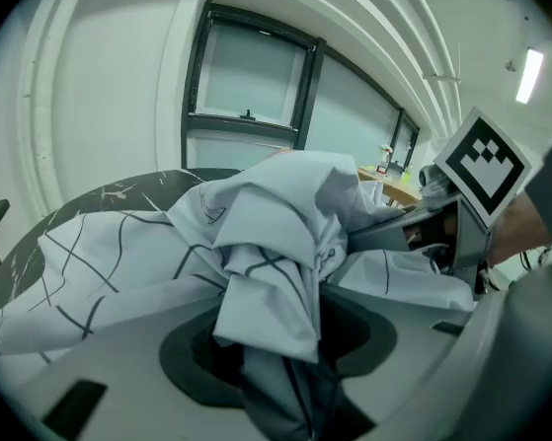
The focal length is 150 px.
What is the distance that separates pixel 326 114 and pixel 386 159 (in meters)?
0.679

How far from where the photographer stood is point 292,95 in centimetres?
98.1

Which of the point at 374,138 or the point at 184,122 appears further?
the point at 374,138

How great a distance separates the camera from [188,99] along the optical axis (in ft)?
2.208

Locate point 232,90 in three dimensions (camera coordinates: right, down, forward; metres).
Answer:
(-0.308, -0.908, 0.812)

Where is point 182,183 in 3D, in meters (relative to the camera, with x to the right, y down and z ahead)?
(-0.235, -0.092, 0.332)

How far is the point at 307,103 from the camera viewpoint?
0.972 meters

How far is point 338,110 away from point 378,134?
2.797 ft

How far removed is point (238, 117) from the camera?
2.960 feet

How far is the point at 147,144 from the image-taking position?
1.793 feet

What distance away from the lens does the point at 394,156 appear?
6.448ft

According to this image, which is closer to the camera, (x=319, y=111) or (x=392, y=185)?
(x=392, y=185)

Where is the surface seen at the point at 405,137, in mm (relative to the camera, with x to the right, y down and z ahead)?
(2230, -1406, 1861)

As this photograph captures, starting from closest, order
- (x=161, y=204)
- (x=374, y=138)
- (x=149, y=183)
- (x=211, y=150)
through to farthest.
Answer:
(x=161, y=204) → (x=149, y=183) → (x=211, y=150) → (x=374, y=138)

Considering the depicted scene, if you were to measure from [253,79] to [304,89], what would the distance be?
1.358 ft

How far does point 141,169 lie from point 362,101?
80.18 inches

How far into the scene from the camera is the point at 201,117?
31.30 inches

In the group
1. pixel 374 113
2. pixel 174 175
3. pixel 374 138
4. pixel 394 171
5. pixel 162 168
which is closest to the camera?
pixel 174 175

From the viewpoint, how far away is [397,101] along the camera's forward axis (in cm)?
129.8

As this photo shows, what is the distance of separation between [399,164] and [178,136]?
323.9 centimetres

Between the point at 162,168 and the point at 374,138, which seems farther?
the point at 374,138

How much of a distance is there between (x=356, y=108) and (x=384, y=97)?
0.602 m

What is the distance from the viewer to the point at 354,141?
1453 mm
